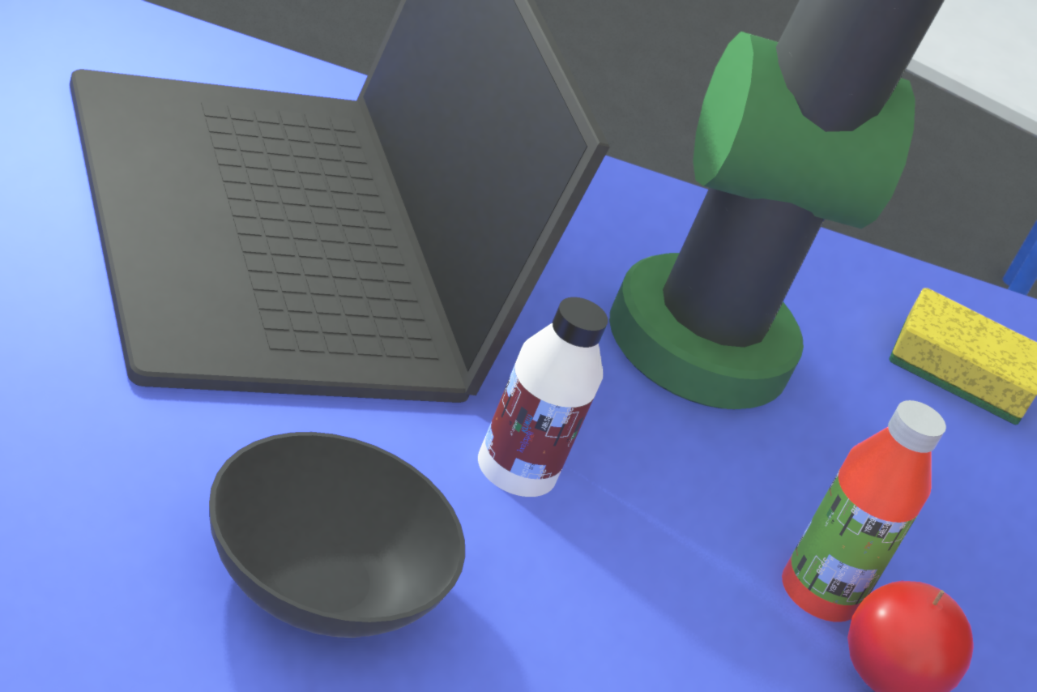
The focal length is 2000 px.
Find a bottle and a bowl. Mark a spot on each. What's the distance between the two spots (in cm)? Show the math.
Bottle: at (864, 515), depth ≈ 116.4 cm
Bowl: at (334, 533), depth ≈ 112.9 cm
Difference in the image plane ≈ 30.5 cm
Depth difference = 116.4 − 112.9 = 3.5 cm
Distance = √(difference in the image plane² + depth difference²) = √(30.5² + 3.5²) = 30.7 cm
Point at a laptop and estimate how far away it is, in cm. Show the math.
Pixel: (341, 211)
Opposite edges: (105, 266), (598, 168)
Apparent size = √((598 − 105)² + (266 − 168)²) = 503 px
Physical size ≈ 31.7 cm
Depth = focal length × physical size / apparent size = 2000 × 31.7 / 503 = 126.0 cm
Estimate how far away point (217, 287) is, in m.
1.255
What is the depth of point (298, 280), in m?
1.285
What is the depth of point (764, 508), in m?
1.278
